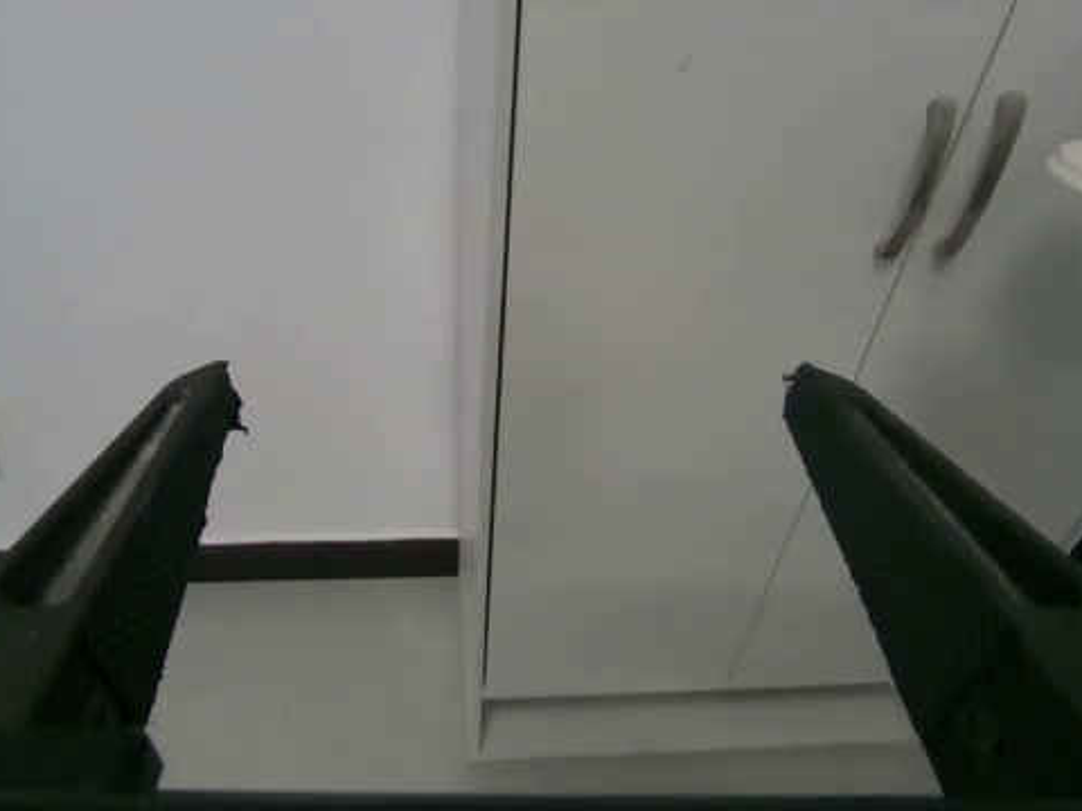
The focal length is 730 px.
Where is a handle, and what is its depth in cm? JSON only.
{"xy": [941, 109], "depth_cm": 38.5}
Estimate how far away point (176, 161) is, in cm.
65.4
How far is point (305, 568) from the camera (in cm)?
94.4
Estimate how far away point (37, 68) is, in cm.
60.4
